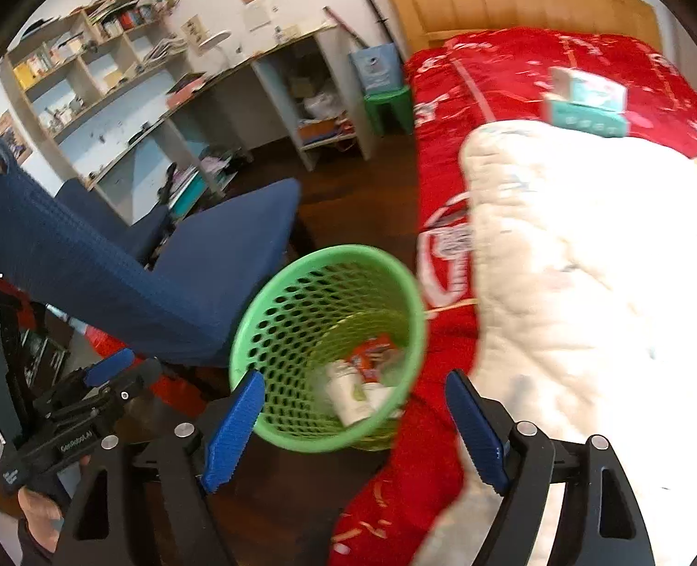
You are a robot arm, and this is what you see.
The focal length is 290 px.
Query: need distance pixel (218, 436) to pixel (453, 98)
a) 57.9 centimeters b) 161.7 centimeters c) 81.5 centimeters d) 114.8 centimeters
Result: c
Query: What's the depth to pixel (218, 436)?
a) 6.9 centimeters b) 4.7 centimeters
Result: a
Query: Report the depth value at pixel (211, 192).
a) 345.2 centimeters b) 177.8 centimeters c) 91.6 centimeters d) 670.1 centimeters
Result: b
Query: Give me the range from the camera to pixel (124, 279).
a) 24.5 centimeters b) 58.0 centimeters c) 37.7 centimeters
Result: a
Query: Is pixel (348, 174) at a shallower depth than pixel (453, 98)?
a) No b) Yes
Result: a
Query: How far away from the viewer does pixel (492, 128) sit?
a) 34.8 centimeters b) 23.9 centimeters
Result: a
